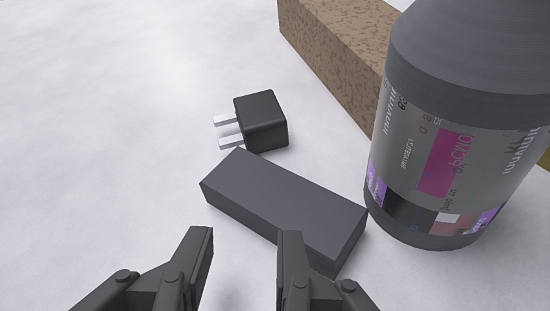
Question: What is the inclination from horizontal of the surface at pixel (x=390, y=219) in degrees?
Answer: 89

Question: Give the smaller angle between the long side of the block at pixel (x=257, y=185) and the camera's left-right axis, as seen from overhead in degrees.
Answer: 36

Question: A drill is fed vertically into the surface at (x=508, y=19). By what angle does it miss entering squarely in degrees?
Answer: 55

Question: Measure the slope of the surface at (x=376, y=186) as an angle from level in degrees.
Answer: 90

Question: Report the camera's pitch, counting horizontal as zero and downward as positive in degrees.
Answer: 47

